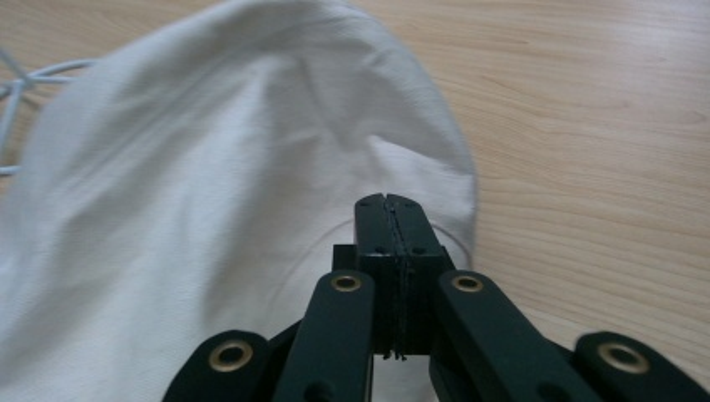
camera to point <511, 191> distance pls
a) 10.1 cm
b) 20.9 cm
b

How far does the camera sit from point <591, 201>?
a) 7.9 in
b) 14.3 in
a

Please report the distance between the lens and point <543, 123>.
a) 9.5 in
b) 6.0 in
a

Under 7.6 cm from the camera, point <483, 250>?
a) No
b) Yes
a

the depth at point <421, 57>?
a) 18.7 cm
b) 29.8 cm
b

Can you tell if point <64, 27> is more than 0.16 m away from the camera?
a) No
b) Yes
b

